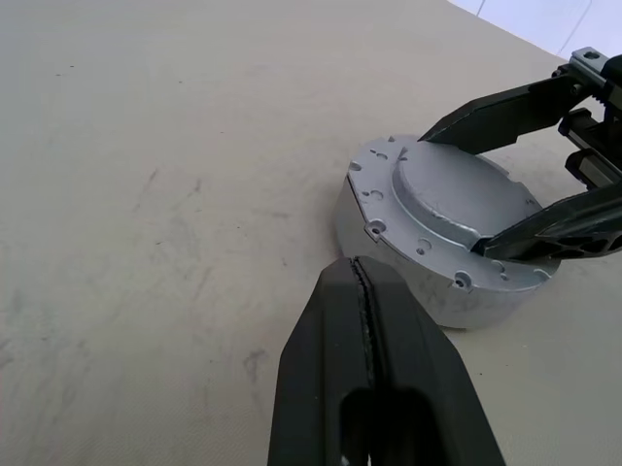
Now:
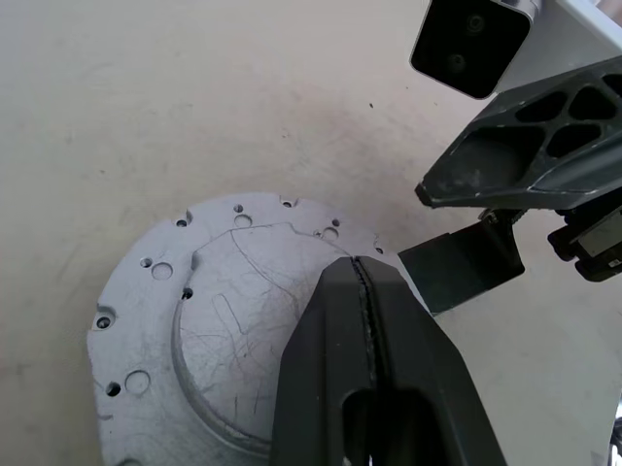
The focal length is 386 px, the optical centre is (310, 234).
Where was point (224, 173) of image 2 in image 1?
hidden
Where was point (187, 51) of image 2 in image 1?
[376, 90]
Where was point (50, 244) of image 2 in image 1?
[301, 169]
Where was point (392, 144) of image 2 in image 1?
[533, 158]
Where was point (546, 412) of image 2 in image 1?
out of view
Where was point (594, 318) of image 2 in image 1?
out of view
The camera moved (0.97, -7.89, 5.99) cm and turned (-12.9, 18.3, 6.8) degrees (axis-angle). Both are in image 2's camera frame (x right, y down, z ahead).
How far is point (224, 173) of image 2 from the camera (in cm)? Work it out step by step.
In image 1: hidden, so can't triangulate
Depth by eye: about 17.0 cm
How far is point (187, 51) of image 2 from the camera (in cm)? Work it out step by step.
In image 1: (376, 90)
Lens distortion: small
With the camera's turn undone = (376, 90) rotated by (12.9, -18.3, -6.8) degrees = (226, -22)
Shift in y = -22 - 51 = -73 px
Pixels from centre = -22 - 234 = -256 px
Depth = (focal length * move down - pixels from centre * move ahead) / shift = (386 * (-7.89) - (-256) * 5.99) / (-73) = (-3045.54 - (-1533.44)) / (-73) = -1512.1 / (-73) = 20.7 cm
